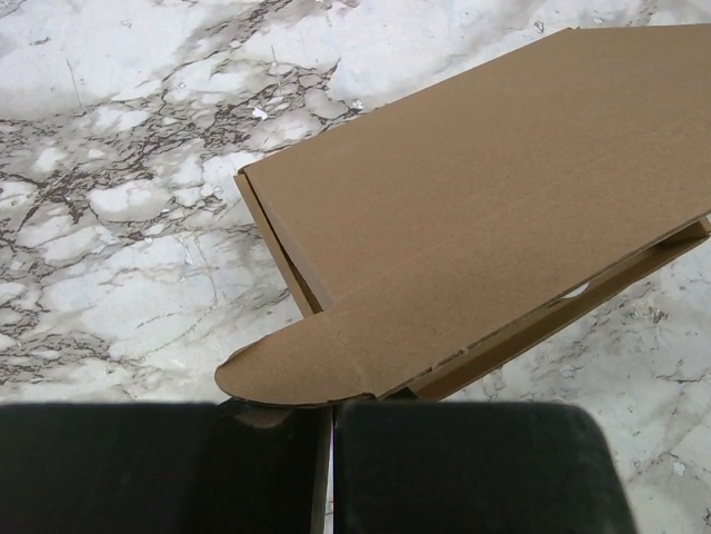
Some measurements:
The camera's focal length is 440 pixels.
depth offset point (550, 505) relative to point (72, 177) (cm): -20
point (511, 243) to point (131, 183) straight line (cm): 20
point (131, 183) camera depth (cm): 23
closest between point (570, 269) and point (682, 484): point (570, 269)
